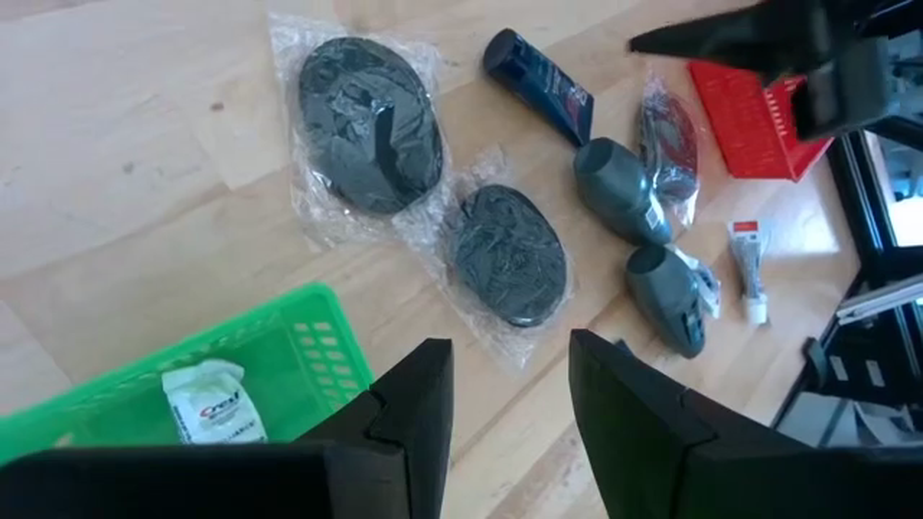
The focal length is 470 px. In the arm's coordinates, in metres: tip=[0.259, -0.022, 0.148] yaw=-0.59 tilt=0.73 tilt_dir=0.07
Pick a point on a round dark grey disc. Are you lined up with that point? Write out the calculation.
Round dark grey disc: pixel (367, 108)
Spot straight below the gripper: (350, 326)
Gap right in the picture: about 0.025 m
Gap up in the picture: about 0.114 m
Picture right, in the arm's axes = (cos(yaw), sin(yaw)) = (cos(-0.59), sin(-0.59)) = (0.831, -0.556)
Picture up, in the arm's axes = (-sin(yaw), cos(yaw)) = (0.556, 0.831)
Move = gap right * picture right + gap up * picture up = 0.025 * (0.831, -0.556) + 0.114 * (0.556, 0.831) = (0.084, 0.081) m
Goal = tip + move = (0.259, -0.022) + (0.084, 0.081) = (0.343, 0.059) m
Length of the move = sqrt(0.084^2 + 0.081^2) = 0.117 m
Lined up (within 0.02 m)? 0.117 >= 0.02, so no
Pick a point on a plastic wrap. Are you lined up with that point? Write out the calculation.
Plastic wrap: pixel (356, 81)
Spot straight below the gripper: (350, 326)
Gap right in the picture: about 0.020 m
Gap up in the picture: about 0.129 m
Picture right, in the arm's axes = (cos(yaw), sin(yaw)) = (cos(-0.59), sin(-0.59)) = (0.831, -0.556)
Picture up, in the arm's axes = (-sin(yaw), cos(yaw)) = (0.556, 0.831)
Move = gap right * picture right + gap up * picture up = 0.020 * (0.831, -0.556) + 0.129 * (0.556, 0.831) = (0.088, 0.096) m
Goal = tip + move = (0.259, -0.022) + (0.088, 0.096) = (0.347, 0.074) m
Length of the move = sqrt(0.088^2 + 0.096^2) = 0.130 m
Lined up (within 0.02 m)? 0.130 >= 0.02, so no
